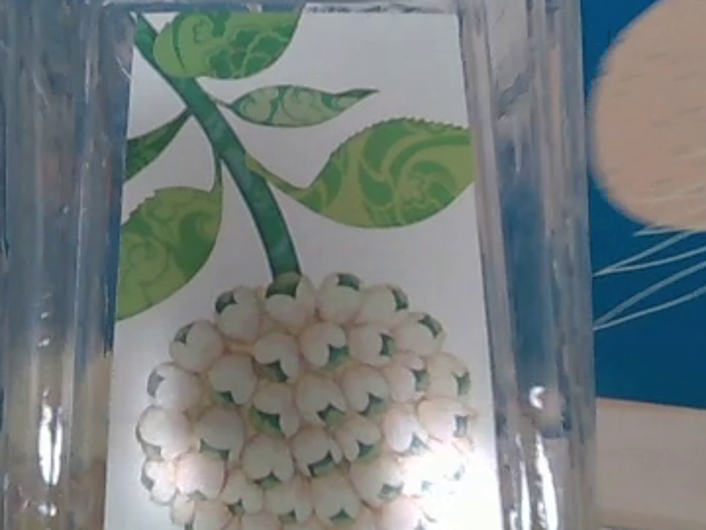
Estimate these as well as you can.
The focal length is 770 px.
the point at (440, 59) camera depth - 6.3 centimetres
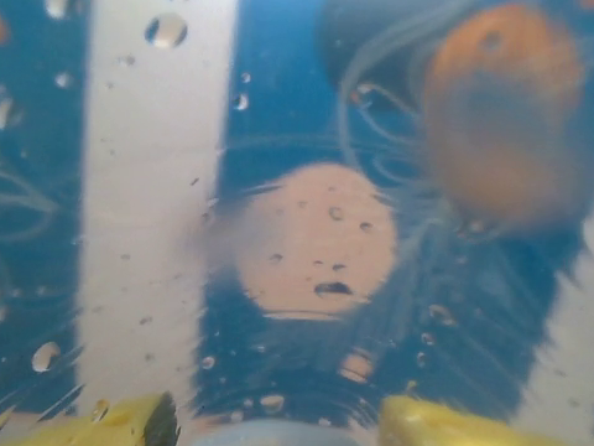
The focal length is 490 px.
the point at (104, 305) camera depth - 48.6 centimetres
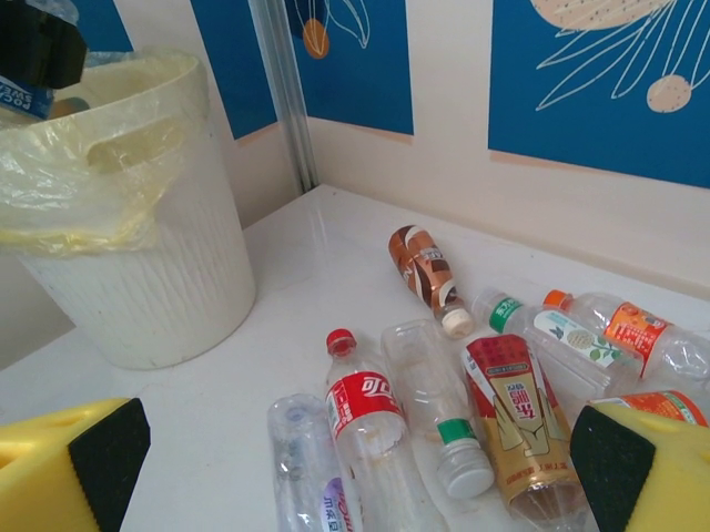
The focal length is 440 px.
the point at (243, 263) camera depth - 55.6 centimetres
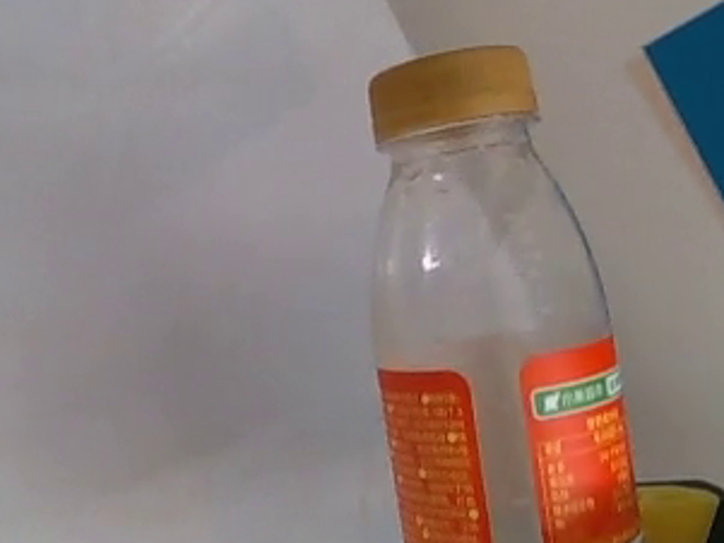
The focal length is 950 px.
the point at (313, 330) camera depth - 46.8 centimetres
